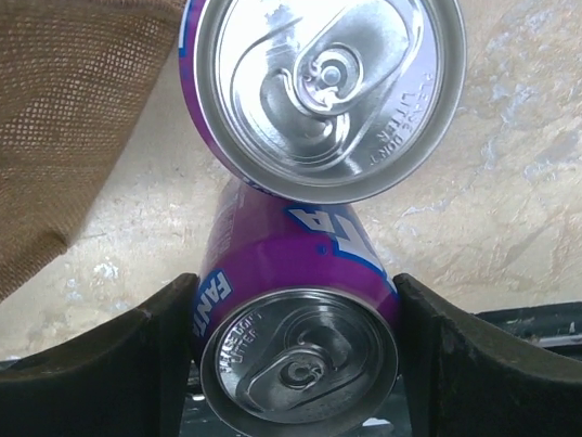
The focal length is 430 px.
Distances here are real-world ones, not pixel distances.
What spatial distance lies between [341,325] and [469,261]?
152mm

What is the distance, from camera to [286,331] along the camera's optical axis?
108mm

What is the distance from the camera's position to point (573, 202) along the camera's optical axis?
22.2cm

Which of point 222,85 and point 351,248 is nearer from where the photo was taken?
point 222,85

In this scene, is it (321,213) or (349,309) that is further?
(321,213)

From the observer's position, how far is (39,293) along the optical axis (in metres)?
0.230

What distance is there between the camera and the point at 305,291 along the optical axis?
103 millimetres

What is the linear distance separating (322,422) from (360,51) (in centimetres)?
9.9

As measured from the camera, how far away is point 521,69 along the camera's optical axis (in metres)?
0.195

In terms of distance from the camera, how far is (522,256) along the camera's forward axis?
0.764 ft

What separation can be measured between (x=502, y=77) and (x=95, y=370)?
7.95 inches

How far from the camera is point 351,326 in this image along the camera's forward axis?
10.9 centimetres

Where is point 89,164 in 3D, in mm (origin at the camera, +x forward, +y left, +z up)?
(181, 84, 23)

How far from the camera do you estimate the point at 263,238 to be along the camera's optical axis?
11.8 cm

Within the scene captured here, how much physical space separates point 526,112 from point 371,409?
16.2 centimetres

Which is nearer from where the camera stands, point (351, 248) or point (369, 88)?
point (369, 88)

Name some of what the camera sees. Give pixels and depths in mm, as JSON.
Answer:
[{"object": "purple can", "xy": [299, 380], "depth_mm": 114}]

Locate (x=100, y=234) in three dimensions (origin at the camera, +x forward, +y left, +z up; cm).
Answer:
(21.9, 9.7, -0.8)
